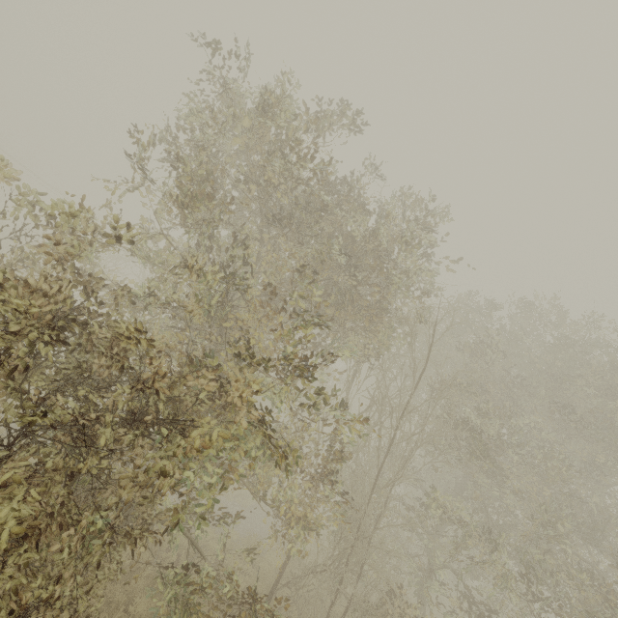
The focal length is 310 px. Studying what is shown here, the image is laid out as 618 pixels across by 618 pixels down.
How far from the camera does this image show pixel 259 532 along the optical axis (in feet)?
50.2

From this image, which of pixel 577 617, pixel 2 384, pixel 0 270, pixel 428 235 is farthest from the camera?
pixel 577 617

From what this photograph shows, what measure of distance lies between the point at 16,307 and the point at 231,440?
8.68 feet

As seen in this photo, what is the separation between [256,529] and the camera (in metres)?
15.4

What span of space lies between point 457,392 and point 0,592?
12122mm

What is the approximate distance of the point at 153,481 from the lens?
3.23 meters

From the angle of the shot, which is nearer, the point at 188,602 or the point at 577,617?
the point at 188,602

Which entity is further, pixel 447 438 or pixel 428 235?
pixel 447 438

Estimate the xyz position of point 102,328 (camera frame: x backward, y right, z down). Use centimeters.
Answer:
(-406, -271, 26)

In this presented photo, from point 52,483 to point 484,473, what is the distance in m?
13.1

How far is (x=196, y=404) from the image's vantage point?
4.23m

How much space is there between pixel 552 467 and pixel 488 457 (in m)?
2.78

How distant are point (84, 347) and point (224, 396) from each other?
2001mm

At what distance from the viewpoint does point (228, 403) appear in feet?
15.5

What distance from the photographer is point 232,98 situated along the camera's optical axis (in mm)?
6734

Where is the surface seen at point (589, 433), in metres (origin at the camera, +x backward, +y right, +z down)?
(-9.75, 8.85, 3.92)

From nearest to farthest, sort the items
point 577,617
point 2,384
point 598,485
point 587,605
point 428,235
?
point 2,384 → point 428,235 → point 577,617 → point 587,605 → point 598,485

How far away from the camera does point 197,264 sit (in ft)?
12.5

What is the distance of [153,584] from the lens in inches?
292

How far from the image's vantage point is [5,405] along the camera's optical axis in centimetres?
361

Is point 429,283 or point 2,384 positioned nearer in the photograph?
point 2,384

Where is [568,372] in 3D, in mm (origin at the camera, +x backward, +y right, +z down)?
(-13219, 11091, 2706)
